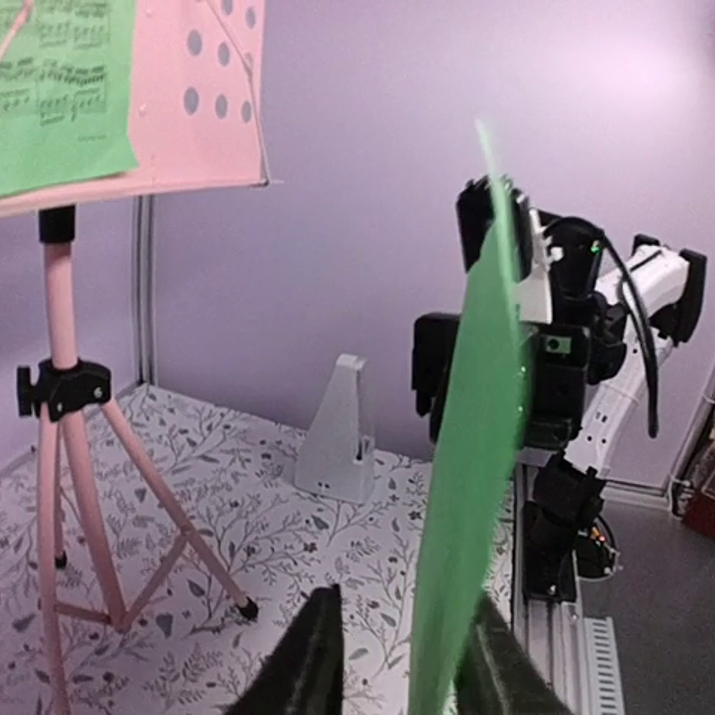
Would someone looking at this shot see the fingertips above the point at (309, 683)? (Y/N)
Y.
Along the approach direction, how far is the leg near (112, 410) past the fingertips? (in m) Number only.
0.208
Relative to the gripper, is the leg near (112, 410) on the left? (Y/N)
Y.
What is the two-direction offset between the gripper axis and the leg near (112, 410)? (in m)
left 0.203, then down 0.089
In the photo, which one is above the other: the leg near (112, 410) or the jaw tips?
The leg near (112, 410).
